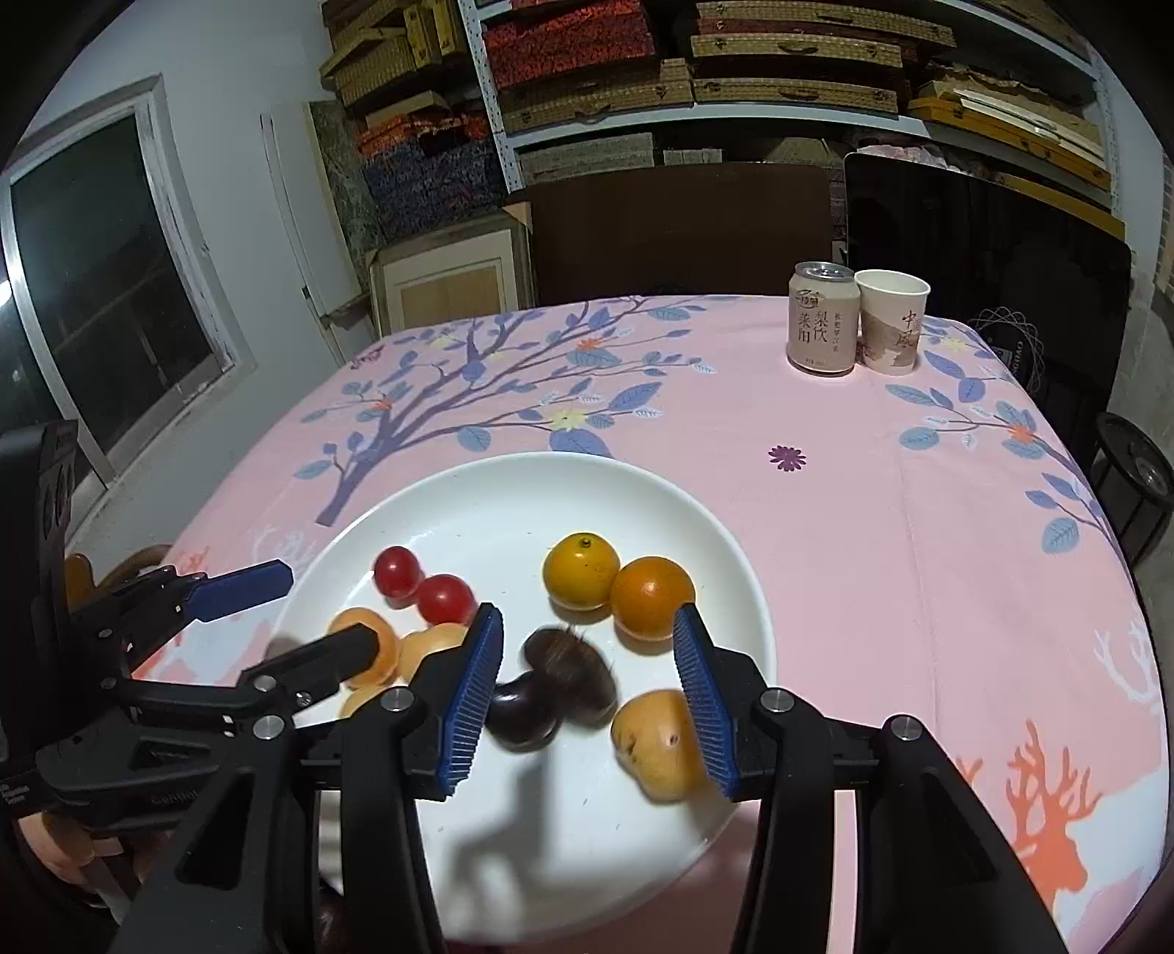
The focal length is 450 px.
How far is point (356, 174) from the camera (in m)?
1.166
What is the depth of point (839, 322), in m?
0.311
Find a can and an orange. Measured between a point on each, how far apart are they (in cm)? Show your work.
Can: at (825, 296), depth ≈ 30.1 cm
Orange: at (650, 588), depth ≈ 18.4 cm
Difference in the image plane ≈ 25.9 cm
Depth difference = 30.1 - 18.4 = 11.7 cm
Distance = sqrt(difference in the image plane^2 + depth difference^2) = sqrt(25.9^2 + 11.7^2) = 28.4 cm
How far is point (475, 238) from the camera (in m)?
1.152
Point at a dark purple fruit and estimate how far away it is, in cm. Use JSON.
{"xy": [523, 717], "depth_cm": 16.5}
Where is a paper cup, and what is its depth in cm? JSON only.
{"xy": [890, 296], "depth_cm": 28.2}
